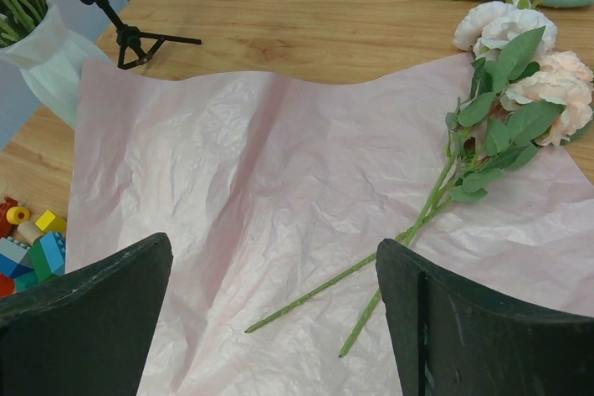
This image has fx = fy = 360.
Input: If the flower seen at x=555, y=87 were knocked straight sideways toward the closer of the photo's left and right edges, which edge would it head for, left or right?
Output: right
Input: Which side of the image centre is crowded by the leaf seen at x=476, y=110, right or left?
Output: right
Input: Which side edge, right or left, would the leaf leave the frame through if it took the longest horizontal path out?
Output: left
